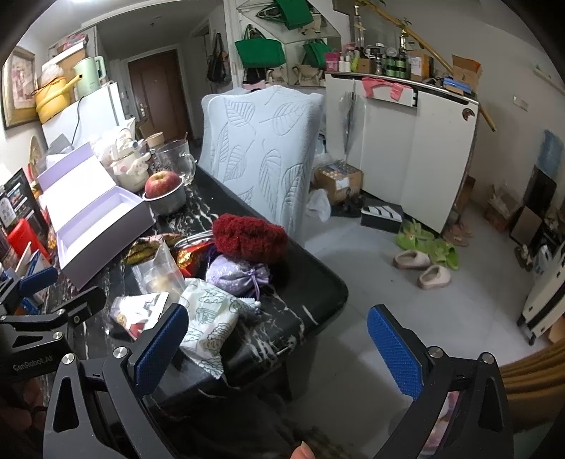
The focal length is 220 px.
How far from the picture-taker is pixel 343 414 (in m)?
0.607

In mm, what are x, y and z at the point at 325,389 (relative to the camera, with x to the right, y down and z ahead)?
(188, 587, 701)

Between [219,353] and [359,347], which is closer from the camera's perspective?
[219,353]

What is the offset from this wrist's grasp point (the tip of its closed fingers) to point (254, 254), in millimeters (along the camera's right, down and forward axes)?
(-27, -22, 109)

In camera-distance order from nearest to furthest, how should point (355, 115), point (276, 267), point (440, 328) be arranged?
point (276, 267)
point (440, 328)
point (355, 115)

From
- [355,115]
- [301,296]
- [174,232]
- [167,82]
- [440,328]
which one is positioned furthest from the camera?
[167,82]

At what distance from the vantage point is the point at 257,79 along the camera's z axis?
160.2cm

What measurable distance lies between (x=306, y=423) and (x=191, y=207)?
2.704 feet

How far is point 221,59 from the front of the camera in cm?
160.5

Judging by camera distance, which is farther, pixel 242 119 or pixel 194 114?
pixel 194 114

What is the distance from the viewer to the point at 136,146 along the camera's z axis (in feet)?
1.525

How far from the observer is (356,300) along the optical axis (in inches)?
39.89

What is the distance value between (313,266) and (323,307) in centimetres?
6.3

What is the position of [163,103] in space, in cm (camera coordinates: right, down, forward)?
(-198.4, -237.2, 282.8)

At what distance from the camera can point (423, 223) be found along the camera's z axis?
1.287 metres

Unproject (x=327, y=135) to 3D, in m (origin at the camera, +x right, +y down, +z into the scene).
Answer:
(0.409, -0.881, 1.630)

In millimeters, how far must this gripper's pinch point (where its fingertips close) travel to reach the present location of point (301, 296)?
130

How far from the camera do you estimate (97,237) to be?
0.948ft

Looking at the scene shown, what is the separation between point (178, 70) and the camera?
2.595 m

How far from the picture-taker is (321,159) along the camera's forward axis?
5.427 ft

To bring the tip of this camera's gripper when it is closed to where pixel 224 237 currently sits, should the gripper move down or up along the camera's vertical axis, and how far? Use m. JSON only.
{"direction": "up", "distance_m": 0.041}

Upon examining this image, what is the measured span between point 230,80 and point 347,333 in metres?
2.359

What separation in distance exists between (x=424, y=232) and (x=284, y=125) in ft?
4.271

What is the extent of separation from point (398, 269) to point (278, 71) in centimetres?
204.8

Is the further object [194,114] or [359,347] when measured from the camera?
[194,114]

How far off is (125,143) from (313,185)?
1.427 metres

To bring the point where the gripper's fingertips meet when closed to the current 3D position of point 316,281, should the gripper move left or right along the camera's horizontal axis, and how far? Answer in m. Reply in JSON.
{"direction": "right", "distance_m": 0.048}
